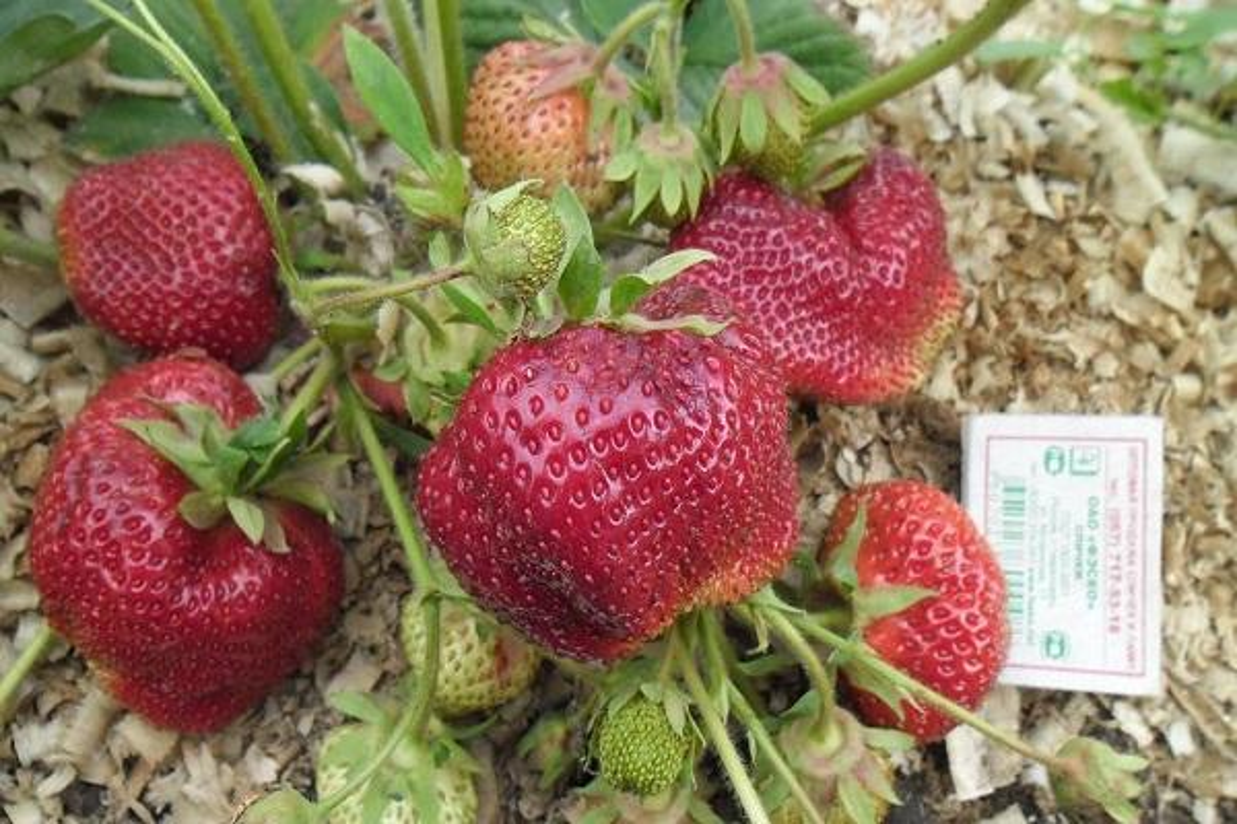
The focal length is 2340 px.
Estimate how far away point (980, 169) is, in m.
0.463
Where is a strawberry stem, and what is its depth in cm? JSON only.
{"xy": [930, 695], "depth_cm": 37.8}
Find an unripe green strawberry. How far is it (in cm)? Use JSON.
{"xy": [471, 658], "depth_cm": 40.9}
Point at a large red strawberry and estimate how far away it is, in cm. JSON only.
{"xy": [615, 481], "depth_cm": 34.6}
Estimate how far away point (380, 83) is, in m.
0.377
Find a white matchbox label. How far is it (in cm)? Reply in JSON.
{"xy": [1073, 544], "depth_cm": 43.9}
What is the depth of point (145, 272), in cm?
42.1
